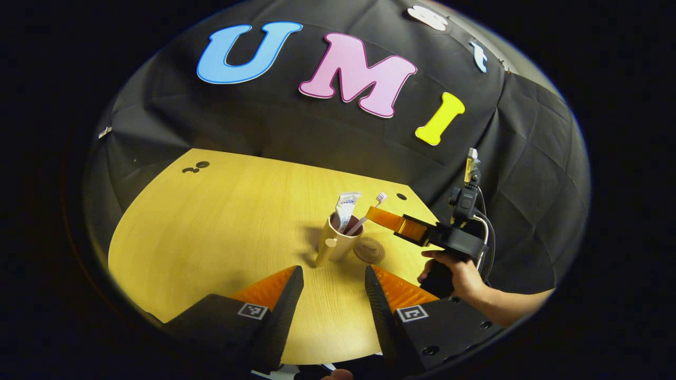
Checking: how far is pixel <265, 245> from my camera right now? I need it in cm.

about 32.6 cm

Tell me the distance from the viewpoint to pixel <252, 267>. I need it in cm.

about 26.9 cm

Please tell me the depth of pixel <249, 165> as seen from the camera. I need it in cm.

about 57.2 cm

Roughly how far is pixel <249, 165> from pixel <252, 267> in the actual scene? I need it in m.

about 0.451 m

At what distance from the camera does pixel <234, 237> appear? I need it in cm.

about 31.0 cm

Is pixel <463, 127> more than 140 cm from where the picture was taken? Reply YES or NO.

NO

